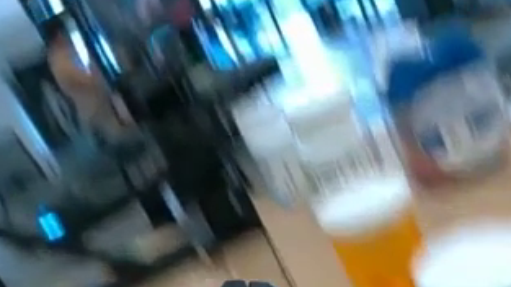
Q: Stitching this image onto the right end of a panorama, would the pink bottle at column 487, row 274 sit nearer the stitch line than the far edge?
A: No
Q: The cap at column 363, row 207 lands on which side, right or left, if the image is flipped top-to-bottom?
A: Right
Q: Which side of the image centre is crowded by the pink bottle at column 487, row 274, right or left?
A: Right
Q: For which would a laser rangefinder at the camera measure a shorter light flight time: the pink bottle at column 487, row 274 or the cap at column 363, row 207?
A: The pink bottle
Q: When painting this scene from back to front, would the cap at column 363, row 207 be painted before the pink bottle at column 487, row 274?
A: Yes
